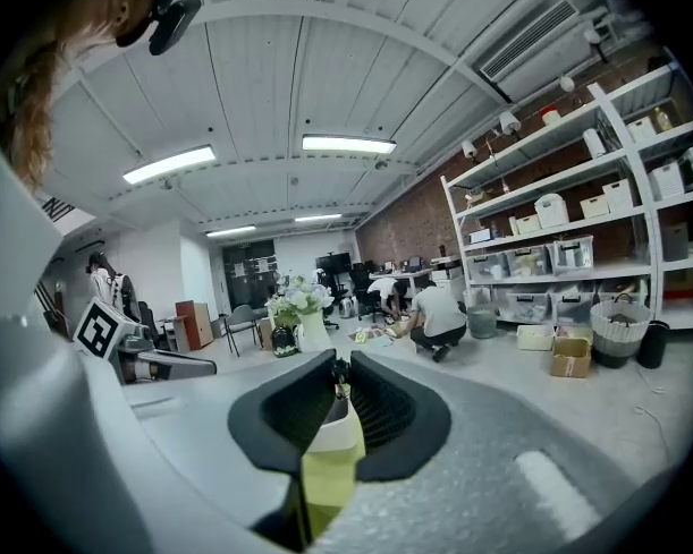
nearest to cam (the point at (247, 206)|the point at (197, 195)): point at (197, 195)
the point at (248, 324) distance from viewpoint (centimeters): 263
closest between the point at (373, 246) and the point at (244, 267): point at (244, 267)
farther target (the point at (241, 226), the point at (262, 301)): point at (262, 301)
